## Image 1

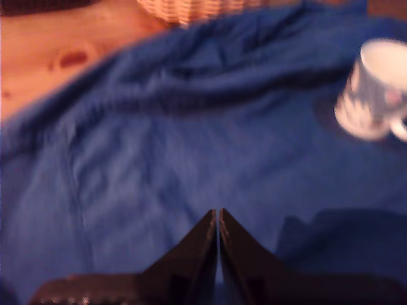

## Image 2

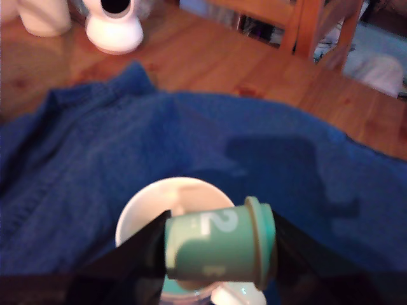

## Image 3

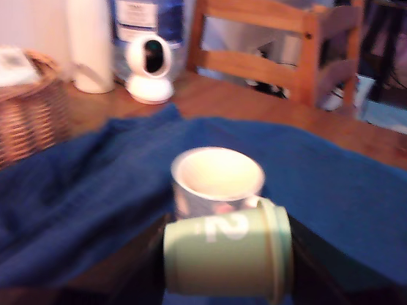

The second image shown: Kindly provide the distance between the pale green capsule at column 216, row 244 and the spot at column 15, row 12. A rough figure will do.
53 cm.
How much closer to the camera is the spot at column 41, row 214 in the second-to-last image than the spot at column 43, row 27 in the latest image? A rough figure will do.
35 cm.
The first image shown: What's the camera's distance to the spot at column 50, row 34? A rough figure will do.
40 cm.
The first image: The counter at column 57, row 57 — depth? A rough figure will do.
37 cm.
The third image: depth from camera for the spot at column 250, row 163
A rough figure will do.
33 cm.
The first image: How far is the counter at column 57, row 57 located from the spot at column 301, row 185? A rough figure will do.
34 cm.
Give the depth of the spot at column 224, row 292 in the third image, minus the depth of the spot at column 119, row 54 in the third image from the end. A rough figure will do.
-21 cm.
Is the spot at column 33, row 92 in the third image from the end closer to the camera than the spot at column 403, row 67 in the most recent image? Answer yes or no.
Yes.
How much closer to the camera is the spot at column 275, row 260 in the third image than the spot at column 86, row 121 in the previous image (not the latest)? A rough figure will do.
19 cm.
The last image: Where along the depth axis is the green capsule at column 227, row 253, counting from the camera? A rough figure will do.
11 cm.
